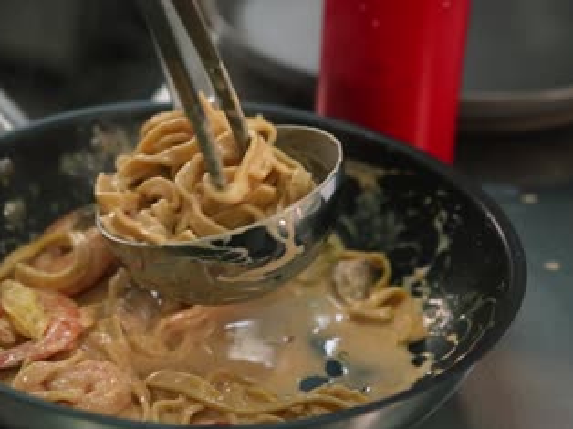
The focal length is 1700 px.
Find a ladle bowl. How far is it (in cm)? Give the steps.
Pixel: (247, 243)
Edge pixels: (157, 291), (342, 179)
Span in pixels = √((342 - 157)² + (291 - 179)²) = 216 px
Actual span ≈ 9.2 cm
Distance from the camera = focal length × actual span / span in pixels = 1700 × 9.2 / 216 = 72.4 cm
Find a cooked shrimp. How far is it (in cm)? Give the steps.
Pixel: (79, 384)
Edge pixels: (17, 376), (130, 391)
Span in pixels = √((130 - 17)² + (391 - 376)²) = 114 px
Actual span ≈ 4.8 cm
Distance from the camera = focal length × actual span / span in pixels = 1700 × 4.8 / 114 = 71.6 cm
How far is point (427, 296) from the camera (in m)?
0.801
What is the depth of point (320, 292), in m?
0.802
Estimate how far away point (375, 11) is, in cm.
83.4
